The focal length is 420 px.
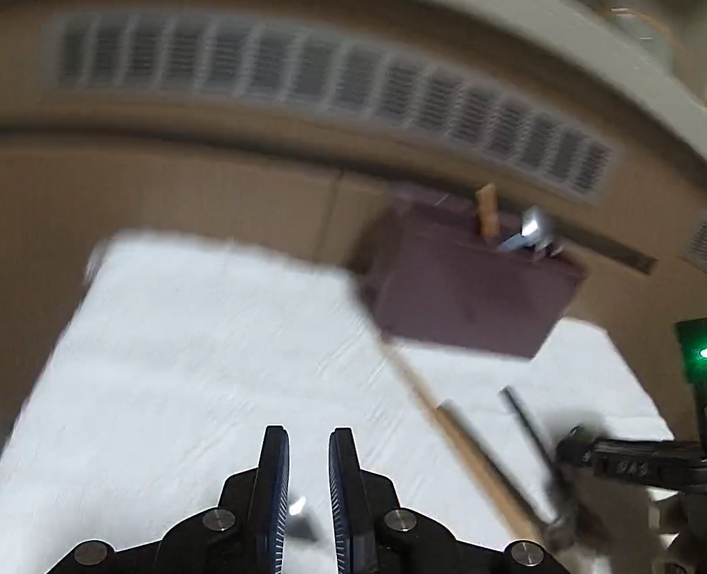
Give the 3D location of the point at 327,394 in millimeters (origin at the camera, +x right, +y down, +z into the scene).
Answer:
(-17, 72, 276)

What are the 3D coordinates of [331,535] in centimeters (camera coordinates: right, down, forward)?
(-0.9, 12.8, 18.9)

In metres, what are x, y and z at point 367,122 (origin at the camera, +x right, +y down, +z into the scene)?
(0.014, -0.143, 0.344)

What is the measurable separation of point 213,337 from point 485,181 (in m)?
0.285

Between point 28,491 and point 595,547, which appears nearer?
point 28,491

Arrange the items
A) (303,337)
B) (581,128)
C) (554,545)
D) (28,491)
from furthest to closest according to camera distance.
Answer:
(581,128), (303,337), (554,545), (28,491)

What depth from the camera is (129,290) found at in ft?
1.009

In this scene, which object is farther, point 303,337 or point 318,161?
point 318,161

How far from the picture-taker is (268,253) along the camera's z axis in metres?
0.401

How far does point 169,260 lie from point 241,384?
164 mm

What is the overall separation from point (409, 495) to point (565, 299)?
22.4cm

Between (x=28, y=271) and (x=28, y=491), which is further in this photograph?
(x=28, y=271)

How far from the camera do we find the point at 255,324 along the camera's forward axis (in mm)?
317

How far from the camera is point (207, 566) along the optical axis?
5.8cm

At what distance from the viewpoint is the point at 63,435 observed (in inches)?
7.22

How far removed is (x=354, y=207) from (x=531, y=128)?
19.2 centimetres

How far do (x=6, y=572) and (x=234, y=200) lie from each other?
1.119 feet

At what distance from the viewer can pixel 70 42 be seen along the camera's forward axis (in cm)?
25.9

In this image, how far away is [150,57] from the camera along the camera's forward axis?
0.286m

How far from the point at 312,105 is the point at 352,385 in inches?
9.08

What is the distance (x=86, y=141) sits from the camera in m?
0.319

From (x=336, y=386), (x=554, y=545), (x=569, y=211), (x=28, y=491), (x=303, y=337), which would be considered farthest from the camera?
(x=569, y=211)

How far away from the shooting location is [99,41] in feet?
0.876
